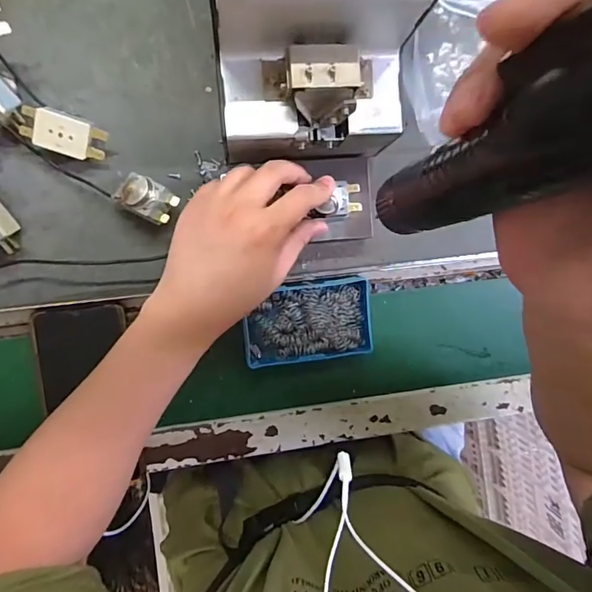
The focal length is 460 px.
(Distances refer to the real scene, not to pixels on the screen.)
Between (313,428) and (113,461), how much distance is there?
18.8cm

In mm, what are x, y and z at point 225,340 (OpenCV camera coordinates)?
(-66, 42, 433)

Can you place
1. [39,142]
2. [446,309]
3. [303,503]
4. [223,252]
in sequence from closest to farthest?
[223,252], [39,142], [303,503], [446,309]

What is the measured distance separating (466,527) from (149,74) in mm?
439

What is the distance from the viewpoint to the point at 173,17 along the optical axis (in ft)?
1.217

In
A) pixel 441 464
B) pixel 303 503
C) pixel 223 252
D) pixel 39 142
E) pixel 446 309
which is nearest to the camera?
pixel 223 252

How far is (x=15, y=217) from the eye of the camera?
36.5cm

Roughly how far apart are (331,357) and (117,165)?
24.6 cm

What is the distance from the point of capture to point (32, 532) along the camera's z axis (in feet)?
0.984

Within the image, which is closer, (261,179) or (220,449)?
(261,179)

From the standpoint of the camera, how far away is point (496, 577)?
1.027ft

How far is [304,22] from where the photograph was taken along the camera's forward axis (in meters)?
0.304

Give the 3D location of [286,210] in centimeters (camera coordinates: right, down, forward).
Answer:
(-0.7, -5.8, 31.4)

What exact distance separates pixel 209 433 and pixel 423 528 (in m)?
0.202

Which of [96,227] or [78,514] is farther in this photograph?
[96,227]

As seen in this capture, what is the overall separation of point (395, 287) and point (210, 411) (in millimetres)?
216

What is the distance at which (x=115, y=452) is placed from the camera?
0.322 meters

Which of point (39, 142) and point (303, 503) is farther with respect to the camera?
point (303, 503)

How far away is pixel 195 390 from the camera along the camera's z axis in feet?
1.416

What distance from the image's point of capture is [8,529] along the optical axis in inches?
11.62

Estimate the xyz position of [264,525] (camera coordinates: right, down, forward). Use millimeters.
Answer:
(-28, 200, 404)

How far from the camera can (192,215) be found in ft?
1.063

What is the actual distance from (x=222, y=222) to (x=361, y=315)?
0.558 feet
